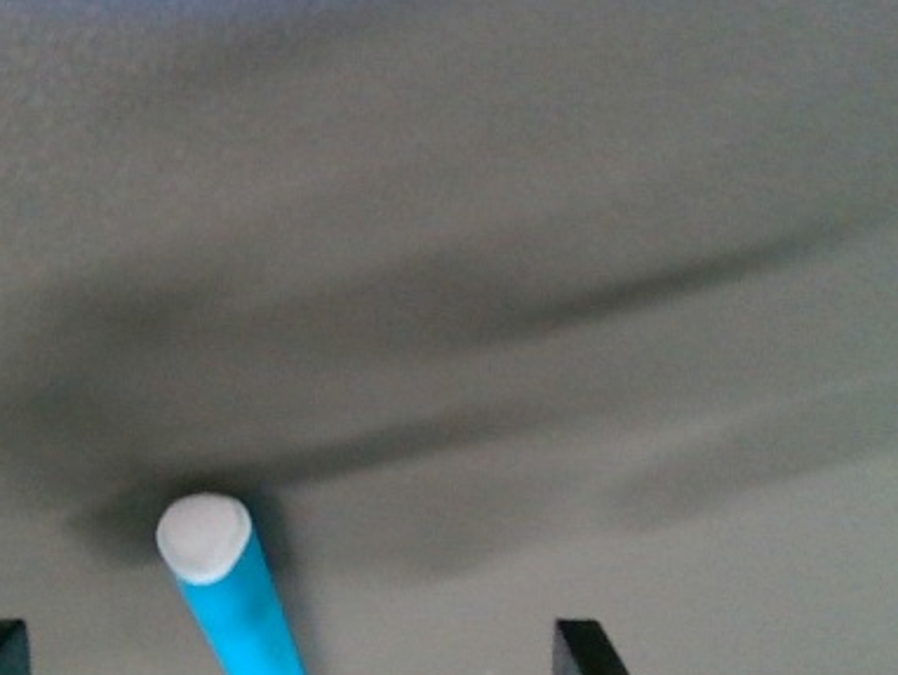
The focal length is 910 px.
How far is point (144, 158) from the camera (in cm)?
9.8
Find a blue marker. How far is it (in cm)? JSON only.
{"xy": [210, 542], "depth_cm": 14.3}
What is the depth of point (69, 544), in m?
0.159
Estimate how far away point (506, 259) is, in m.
0.114
